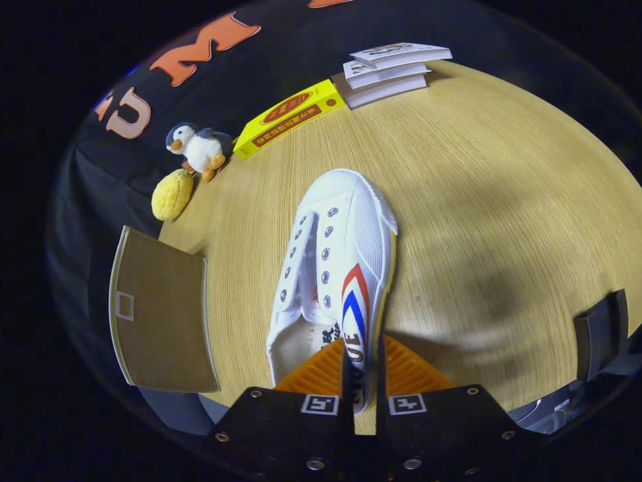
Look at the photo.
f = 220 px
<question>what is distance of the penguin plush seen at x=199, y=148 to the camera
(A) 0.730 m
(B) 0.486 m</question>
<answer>(B)</answer>
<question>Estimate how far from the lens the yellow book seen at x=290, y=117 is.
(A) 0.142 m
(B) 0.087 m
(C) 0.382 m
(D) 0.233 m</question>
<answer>(C)</answer>
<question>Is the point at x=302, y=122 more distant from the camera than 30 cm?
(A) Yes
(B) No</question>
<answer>(A)</answer>
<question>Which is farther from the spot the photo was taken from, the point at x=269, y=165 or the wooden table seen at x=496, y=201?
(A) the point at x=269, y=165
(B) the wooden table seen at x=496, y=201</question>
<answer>(A)</answer>
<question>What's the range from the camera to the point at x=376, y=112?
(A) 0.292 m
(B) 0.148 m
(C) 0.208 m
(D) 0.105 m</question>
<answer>(A)</answer>
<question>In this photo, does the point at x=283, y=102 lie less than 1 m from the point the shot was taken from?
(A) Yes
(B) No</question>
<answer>(A)</answer>
